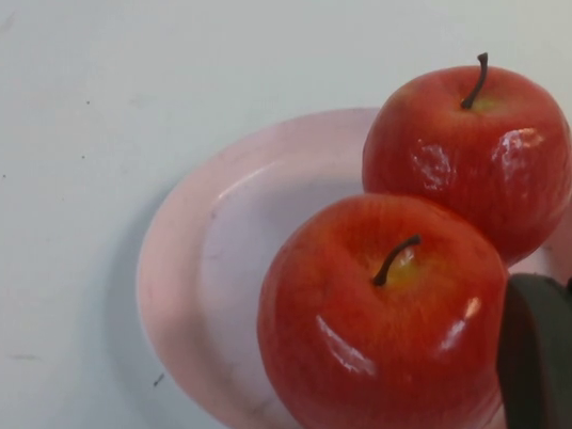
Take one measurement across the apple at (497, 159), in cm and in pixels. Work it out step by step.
Physical size ≈ 7.5 cm
Endpoints: (386, 101), (570, 197)
Apparent size = √((570 - 386)² + (197 - 101)²) = 208 px
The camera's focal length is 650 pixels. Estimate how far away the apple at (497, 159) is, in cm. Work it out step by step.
Depth = focal length · physical size / apparent size = 650 · 7.5 / 208 = 23.4 cm
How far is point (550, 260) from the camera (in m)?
0.269
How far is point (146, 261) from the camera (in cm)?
26.5
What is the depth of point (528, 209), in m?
0.222
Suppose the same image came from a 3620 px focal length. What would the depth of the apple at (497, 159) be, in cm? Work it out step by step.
Depth = focal length · physical size / apparent size = 3620 · 7.5 / 208 = 130.5 cm
